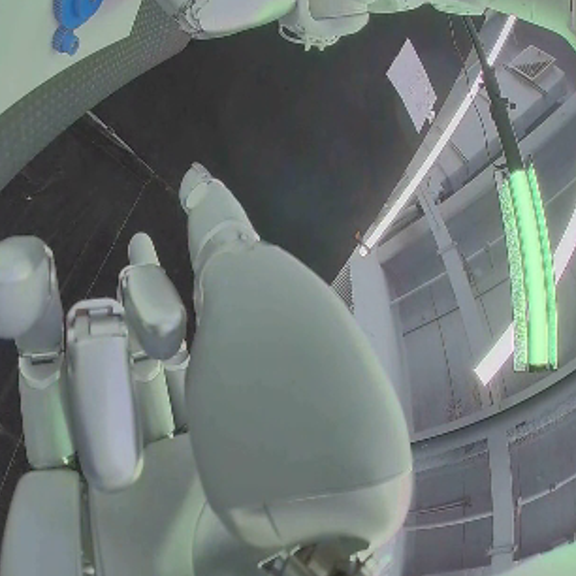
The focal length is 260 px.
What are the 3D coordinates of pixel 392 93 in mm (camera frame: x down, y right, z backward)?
(-710, 531, -1045)

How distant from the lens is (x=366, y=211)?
1.29 m

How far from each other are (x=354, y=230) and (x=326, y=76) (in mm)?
621

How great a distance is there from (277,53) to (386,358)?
2.36 meters

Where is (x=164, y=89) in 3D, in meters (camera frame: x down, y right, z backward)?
(-0.621, -0.438, -0.776)

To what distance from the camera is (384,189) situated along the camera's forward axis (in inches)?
49.52

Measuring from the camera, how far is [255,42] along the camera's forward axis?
2.638 feet

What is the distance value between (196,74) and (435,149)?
2.26 metres

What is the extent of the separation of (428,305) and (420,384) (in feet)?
2.38

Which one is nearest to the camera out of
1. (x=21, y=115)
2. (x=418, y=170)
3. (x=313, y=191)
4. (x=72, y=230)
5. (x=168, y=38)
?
(x=21, y=115)

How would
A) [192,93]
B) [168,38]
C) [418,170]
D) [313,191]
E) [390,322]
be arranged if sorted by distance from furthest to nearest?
[390,322] > [418,170] > [313,191] > [192,93] > [168,38]

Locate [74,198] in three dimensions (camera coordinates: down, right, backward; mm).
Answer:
(-233, -660, -586)

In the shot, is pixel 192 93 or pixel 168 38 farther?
pixel 192 93

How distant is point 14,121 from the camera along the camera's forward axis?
0.402 feet

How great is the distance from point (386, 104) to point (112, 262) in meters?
1.27

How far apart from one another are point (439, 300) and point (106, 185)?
3217mm

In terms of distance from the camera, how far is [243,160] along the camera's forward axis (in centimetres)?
100.8

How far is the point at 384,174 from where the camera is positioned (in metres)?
1.22

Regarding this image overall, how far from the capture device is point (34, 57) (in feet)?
0.35

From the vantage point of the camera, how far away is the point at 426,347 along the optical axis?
9.095 ft

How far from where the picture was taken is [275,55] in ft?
2.79

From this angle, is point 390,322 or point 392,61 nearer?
point 392,61

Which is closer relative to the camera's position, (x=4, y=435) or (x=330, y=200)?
(x=4, y=435)
